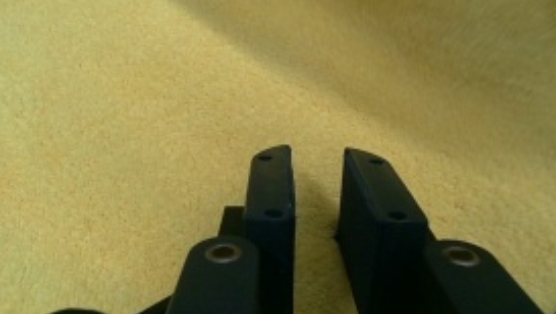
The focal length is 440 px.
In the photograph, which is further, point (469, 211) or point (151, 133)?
point (151, 133)

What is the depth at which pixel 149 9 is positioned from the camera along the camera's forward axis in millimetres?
179

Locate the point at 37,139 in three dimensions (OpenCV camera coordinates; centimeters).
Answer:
(-8.1, -0.6, 15.0)

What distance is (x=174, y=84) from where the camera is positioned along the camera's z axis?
0.163m

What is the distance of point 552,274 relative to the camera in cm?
10.0

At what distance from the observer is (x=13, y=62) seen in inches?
6.54

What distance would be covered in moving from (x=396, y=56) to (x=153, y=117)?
0.086 meters

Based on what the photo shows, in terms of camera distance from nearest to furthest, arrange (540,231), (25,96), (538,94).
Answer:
1. (540,231)
2. (538,94)
3. (25,96)

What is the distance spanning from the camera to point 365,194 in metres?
0.084

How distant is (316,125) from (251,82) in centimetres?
3.3

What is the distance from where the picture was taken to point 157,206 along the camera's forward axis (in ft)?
0.423

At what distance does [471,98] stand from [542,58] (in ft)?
0.079

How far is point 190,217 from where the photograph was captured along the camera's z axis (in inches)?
4.90

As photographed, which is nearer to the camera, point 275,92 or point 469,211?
point 469,211

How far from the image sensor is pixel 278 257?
0.252ft

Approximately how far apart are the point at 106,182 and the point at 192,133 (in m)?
0.031

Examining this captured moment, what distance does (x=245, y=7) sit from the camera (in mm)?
171

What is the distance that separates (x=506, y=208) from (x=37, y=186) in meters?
0.136

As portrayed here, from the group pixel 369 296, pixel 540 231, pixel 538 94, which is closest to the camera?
pixel 369 296

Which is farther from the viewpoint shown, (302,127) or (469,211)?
(302,127)

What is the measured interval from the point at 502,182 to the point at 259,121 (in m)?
0.076

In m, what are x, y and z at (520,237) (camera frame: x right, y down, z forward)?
(0.060, 0.020, 0.108)

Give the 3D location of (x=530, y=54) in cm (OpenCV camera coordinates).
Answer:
(8.0, -3.2, 14.0)
